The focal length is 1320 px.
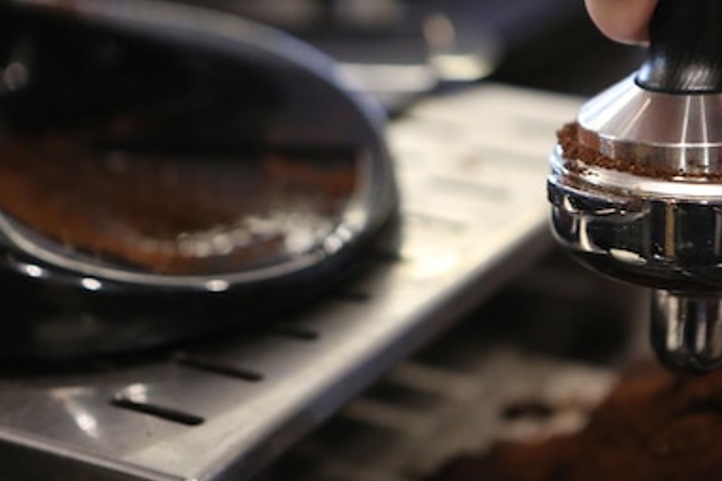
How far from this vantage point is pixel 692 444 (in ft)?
1.66

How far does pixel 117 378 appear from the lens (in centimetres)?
51

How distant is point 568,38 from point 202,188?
71 cm

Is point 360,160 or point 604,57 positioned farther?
point 604,57

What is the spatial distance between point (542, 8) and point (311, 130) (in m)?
0.62

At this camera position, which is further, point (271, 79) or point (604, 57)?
point (604, 57)

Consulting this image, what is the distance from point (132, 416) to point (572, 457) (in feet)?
0.59

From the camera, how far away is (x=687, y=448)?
0.51m

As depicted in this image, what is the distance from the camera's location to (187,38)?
0.68 metres

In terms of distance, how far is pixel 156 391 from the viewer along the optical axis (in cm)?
50

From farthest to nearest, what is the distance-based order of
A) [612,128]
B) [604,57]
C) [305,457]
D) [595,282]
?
[604,57] → [595,282] → [305,457] → [612,128]

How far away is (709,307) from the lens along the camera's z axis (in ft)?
1.40

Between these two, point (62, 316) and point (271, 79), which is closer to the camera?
point (62, 316)

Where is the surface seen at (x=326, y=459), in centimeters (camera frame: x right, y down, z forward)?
(-2, 10, 60)

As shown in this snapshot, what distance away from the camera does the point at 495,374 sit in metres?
0.69

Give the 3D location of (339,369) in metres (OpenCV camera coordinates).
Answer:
(-0.01, 0.05, 0.50)

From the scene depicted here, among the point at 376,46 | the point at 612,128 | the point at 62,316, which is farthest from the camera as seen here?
the point at 376,46

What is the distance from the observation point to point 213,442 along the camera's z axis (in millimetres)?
462

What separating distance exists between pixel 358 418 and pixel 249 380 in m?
0.14

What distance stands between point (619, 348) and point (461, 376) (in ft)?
0.30

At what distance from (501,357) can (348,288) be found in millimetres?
161

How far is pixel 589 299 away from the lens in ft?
2.30

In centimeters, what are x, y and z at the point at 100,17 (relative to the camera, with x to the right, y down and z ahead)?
(-13, -12, 69)
